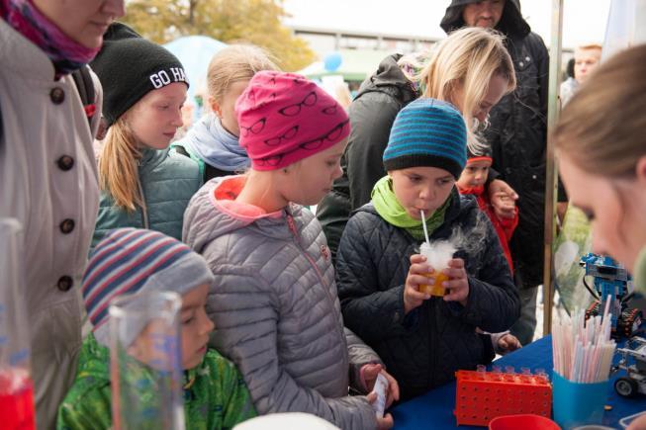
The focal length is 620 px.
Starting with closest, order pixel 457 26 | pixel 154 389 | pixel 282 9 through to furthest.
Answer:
pixel 154 389 → pixel 457 26 → pixel 282 9

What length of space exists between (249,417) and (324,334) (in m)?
0.29

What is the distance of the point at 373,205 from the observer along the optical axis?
1997mm

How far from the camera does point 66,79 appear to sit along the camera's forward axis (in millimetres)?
1198

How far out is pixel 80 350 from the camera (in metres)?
1.22

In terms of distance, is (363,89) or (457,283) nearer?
(457,283)

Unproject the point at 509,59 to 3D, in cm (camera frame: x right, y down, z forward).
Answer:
(73, -61, 240)

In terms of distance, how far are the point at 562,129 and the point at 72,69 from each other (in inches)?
35.0

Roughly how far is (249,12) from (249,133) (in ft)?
51.3

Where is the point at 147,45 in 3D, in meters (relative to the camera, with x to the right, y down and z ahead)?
(-0.60, -0.58, 2.10)

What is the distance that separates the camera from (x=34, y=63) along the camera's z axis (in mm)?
1082

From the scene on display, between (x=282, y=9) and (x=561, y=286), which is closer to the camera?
(x=561, y=286)

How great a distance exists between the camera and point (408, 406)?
1557mm

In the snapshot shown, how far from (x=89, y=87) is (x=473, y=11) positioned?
2.09 m

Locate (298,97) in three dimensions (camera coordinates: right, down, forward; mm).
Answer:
(-60, -285, 1492)

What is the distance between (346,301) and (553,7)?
1855 millimetres

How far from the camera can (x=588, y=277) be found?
2.22 meters

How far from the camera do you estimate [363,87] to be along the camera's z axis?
246cm

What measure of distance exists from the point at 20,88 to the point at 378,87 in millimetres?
1521

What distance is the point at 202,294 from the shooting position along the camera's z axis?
1.20m

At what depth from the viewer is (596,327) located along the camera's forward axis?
1.44m

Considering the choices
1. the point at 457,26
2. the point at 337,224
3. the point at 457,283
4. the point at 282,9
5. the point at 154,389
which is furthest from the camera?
the point at 282,9

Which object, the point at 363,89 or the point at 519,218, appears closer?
the point at 363,89
